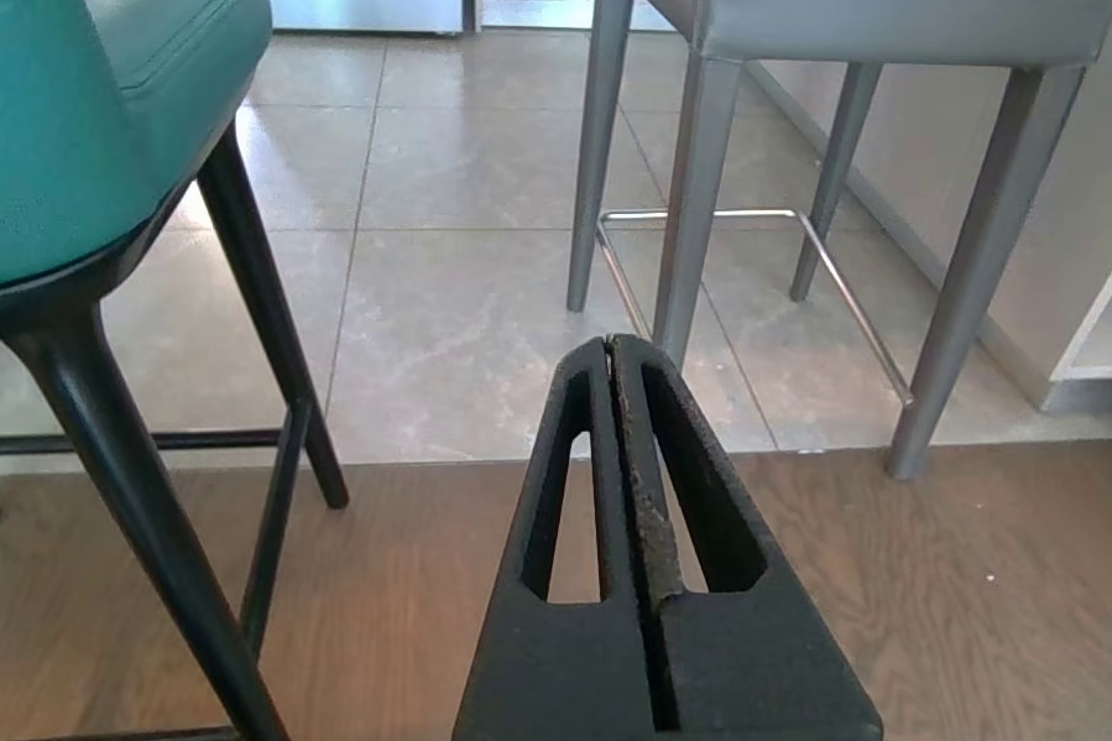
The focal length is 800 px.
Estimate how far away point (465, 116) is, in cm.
190.4
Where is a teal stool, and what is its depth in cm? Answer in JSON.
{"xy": [1, 81], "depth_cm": 27.9}
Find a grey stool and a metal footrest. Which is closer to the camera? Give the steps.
Grey stool: at (870, 3), depth: about 65.1 cm
Metal footrest: at (865, 324), depth: about 106.0 cm
Depths: 65.1 < 106.0
Answer: grey stool
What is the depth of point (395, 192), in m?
1.580
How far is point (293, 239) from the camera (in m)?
1.422
